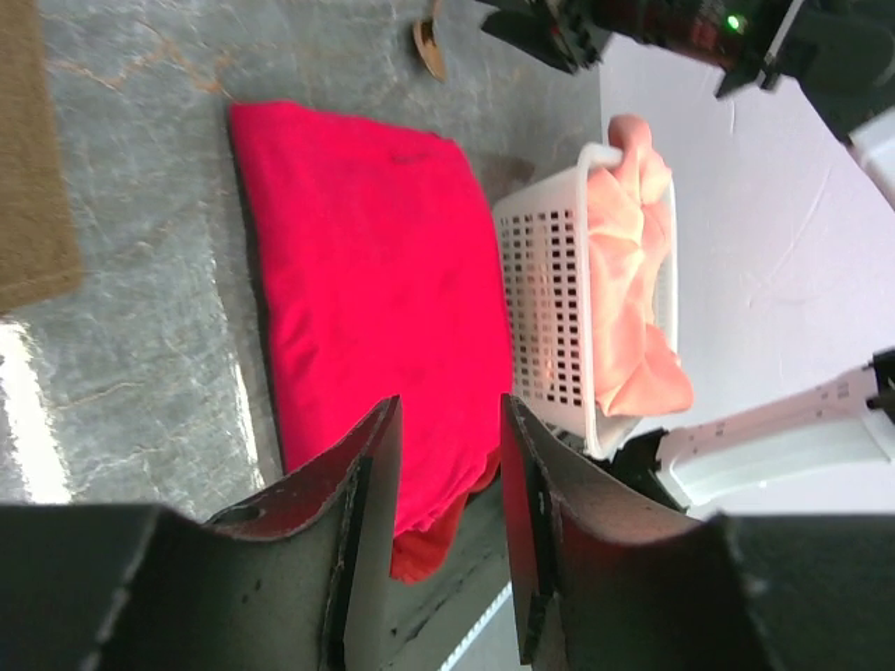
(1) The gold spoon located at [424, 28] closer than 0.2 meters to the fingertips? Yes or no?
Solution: no
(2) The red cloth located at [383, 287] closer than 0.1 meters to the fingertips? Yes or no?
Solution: no
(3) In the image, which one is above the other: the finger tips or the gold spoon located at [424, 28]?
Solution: the gold spoon located at [424, 28]
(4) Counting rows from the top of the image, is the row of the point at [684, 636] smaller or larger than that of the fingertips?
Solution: larger
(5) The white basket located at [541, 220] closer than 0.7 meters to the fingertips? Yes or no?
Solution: yes
